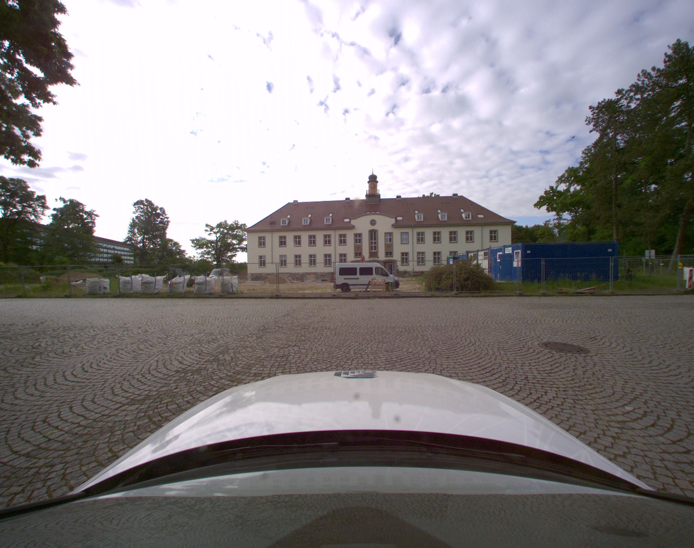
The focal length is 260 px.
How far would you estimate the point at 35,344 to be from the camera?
604 centimetres

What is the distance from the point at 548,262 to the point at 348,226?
3575 centimetres

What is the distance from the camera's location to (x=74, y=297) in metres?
16.6

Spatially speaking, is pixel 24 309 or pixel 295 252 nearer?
pixel 24 309

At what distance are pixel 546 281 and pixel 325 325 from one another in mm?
16815

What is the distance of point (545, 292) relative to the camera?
14.3 m

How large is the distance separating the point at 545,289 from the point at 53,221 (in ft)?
339

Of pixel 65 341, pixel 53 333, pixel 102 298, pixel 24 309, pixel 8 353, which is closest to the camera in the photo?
pixel 8 353

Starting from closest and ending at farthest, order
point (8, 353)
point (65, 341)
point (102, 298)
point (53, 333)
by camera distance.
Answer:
point (8, 353), point (65, 341), point (53, 333), point (102, 298)

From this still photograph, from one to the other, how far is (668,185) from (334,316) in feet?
110

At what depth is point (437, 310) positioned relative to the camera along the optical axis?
933 centimetres

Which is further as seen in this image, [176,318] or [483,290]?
[483,290]

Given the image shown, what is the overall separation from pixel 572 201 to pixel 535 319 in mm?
55346

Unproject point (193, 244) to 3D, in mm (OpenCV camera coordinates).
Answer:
(-47386, -8241, 77593)

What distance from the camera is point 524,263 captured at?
17433 mm

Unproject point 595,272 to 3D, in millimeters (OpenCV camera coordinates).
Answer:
(16016, 6, 17108)

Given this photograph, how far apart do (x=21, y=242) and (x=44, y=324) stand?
3582 inches

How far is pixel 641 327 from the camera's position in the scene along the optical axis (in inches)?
253

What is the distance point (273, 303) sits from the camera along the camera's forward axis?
12.5 metres

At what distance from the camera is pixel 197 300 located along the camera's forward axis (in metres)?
14.9

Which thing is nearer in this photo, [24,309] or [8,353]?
[8,353]

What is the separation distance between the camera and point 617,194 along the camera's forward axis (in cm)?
3405

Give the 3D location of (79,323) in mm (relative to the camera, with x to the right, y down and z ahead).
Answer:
(-8676, 1612, 8256)
